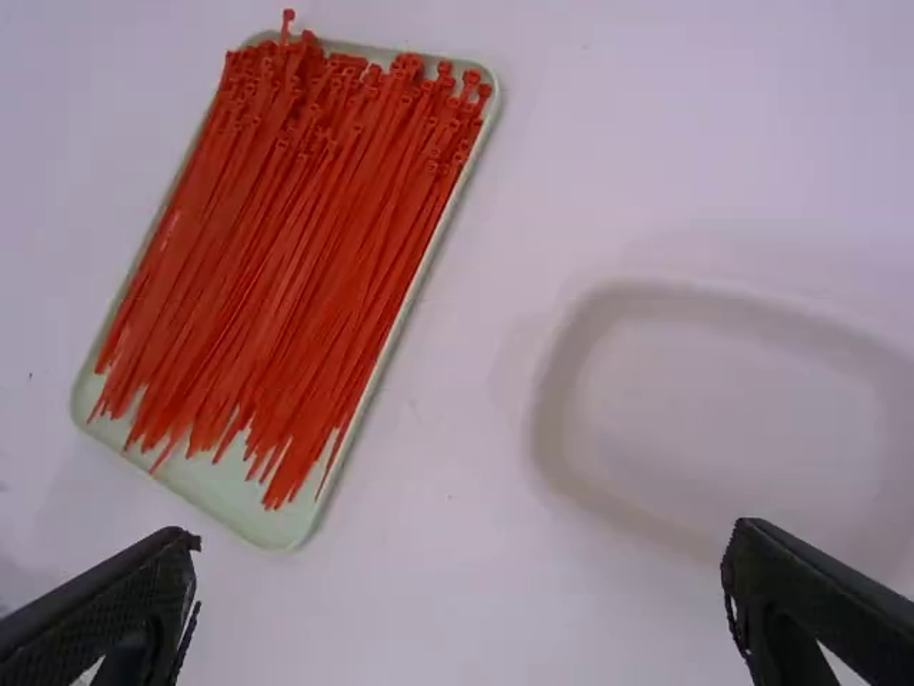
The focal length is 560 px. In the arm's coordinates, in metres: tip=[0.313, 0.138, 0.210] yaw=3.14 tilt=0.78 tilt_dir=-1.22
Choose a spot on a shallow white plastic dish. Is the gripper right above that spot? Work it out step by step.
Shallow white plastic dish: at (714, 415)
Going straight down, the gripper lands at: (606, 517)
Error right in the picture ~ 0.064 m
Error up in the picture ~ 0.054 m
Picture right, in the arm's axes = (cos(yaw), sin(yaw)) = (cos(3.14), sin(3.14)) = (-1.000, 0.002)
Picture up, in the arm's axes = (-sin(yaw), cos(yaw)) = (-0.002, -1.000)
Move = error right * picture right + error up * picture up = 0.064 * (-1.000, 0.002) + 0.054 * (-0.002, -1.000) = (-0.064, -0.054) m
Target = tip + move = (0.313, 0.138) + (-0.064, -0.054) = (0.249, 0.084) m
Length of the move = sqrt((-0.064)**2 + (-0.054)**2) = 0.084 m
Lined up (within 0.02 m)? 0.084 >= 0.02, so no
